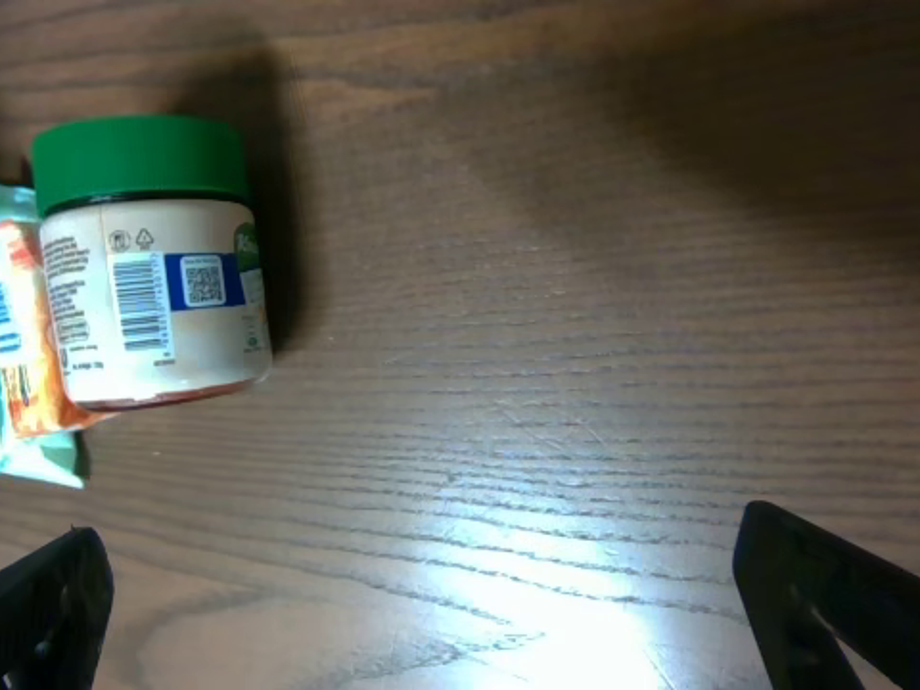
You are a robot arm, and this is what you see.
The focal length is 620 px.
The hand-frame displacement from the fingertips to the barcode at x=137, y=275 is 7.7 centimetres left, 1.5 centimetres up and 9.7 centimetres forward.
